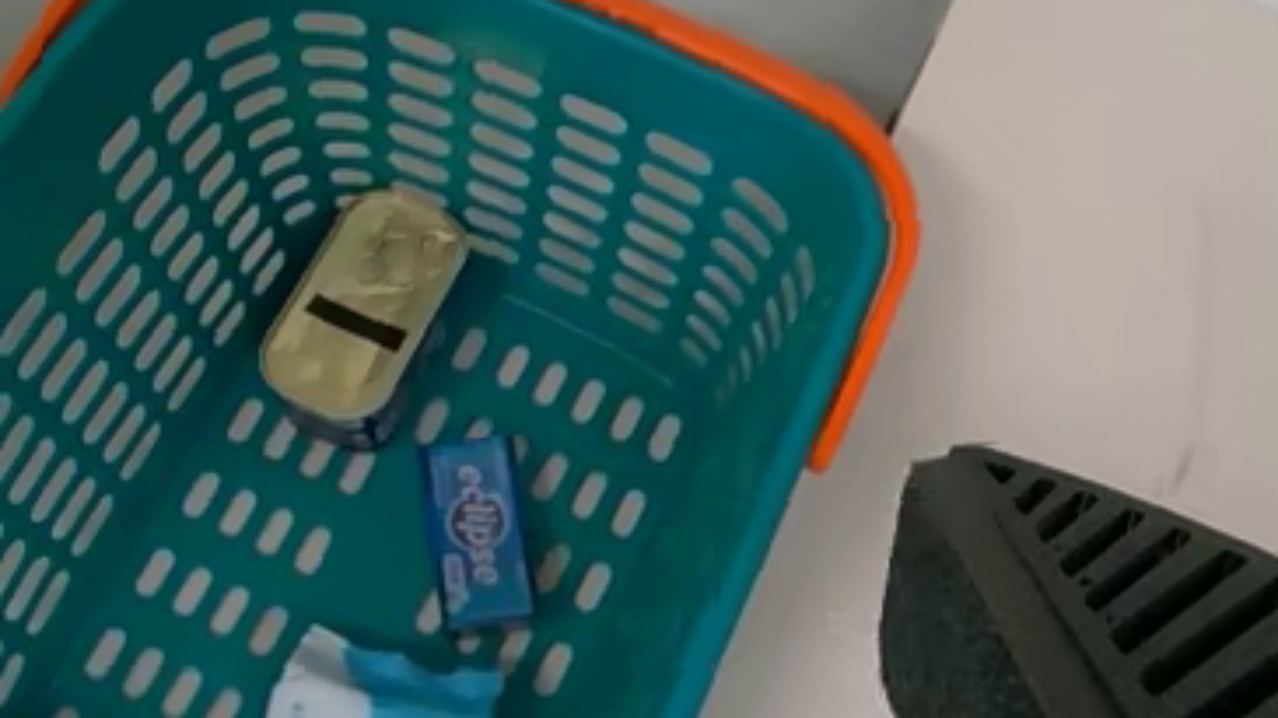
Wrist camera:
Prompt: Test: the blue box width greater than 2 inches?
Response: nope

Prompt: how long is the blue box
Give it in inches. Roughly is fine.
Response: 3 inches

